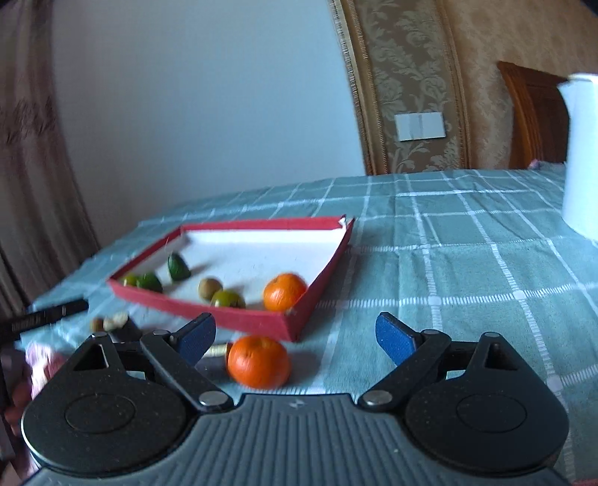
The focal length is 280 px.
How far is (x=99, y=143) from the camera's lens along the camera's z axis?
0.911 metres

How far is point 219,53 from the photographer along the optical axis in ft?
2.541

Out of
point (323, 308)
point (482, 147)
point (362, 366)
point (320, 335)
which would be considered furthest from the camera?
point (482, 147)

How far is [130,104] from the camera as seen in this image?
33.71 inches

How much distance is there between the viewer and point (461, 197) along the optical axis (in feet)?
1.411

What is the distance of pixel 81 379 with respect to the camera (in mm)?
51

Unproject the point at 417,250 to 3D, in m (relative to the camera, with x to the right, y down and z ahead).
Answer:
(0.146, 0.002, 0.313)

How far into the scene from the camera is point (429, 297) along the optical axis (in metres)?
0.238

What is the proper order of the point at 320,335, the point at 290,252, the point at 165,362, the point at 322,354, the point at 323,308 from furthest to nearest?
1. the point at 290,252
2. the point at 323,308
3. the point at 320,335
4. the point at 322,354
5. the point at 165,362

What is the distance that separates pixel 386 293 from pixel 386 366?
89mm

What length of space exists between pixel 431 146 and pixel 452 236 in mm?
642

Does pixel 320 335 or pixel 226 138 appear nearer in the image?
pixel 320 335

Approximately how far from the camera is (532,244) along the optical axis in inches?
10.10

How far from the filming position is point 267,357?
177mm

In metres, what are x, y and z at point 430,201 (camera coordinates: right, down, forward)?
(0.234, -0.082, 0.441)

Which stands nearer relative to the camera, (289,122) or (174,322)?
(174,322)

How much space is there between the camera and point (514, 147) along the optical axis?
78.2 centimetres

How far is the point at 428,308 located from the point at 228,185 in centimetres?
88.5

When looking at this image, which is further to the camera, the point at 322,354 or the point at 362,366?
the point at 322,354

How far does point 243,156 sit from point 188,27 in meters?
0.569

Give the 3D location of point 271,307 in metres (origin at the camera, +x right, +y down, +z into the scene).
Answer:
(-0.021, 0.052, 0.246)

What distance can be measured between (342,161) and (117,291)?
30.83 inches

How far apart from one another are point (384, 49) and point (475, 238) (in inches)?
28.75
